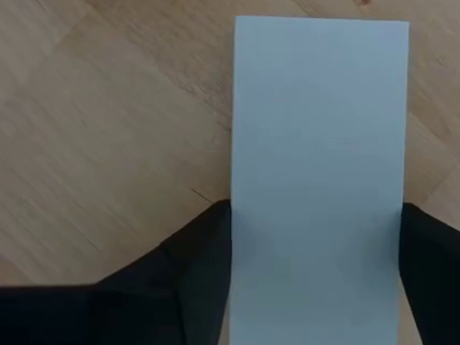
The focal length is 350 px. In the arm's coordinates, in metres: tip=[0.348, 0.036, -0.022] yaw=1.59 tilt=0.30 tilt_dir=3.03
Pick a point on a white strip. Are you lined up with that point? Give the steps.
White strip: at (319, 120)
Where the gripper would land: (311, 219)
Offset right in the image ≈ 0.001 m
Offset up in the image ≈ 0.030 m
Image right, in the arm's axes = (cos(yaw), sin(yaw)) = (cos(1.59), sin(1.59)) = (-0.019, 1.000)
Image up, in the arm's axes = (-sin(yaw), cos(yaw)) = (-1.000, -0.019)
Move = offset right * image right + offset up * image up = 0.001 * (-0.019, 1.000) + 0.030 * (-1.000, -0.019) = (-0.030, 0.000) m
Target = tip + move = (0.348, 0.036) + (-0.030, 0.000) = (0.318, 0.036) m
Distance to move = sqrt((-0.030)^2 + 0.000^2) = 0.030 m
Lined up (within 0.02 m)? 0.030 >= 0.02, so no
